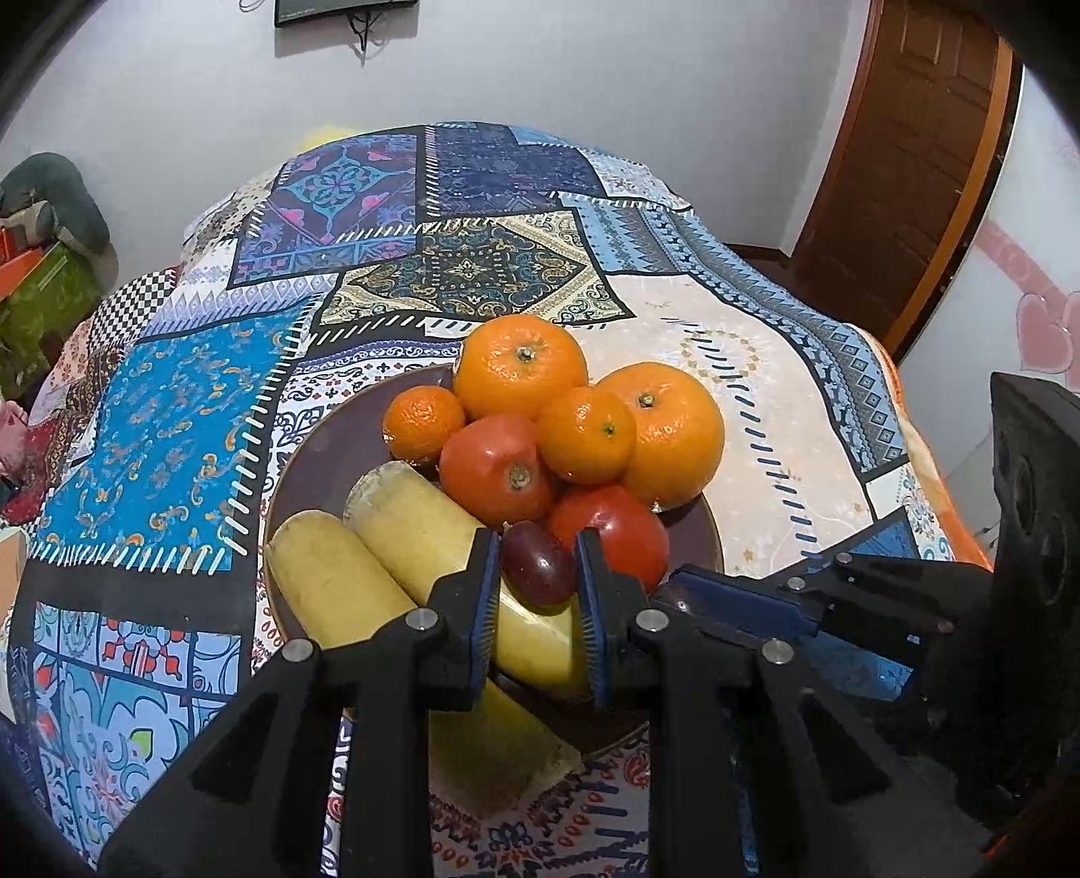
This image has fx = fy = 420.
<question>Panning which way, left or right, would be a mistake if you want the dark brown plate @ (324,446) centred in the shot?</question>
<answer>right</answer>
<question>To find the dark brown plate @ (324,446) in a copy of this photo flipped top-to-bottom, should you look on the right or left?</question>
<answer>left</answer>
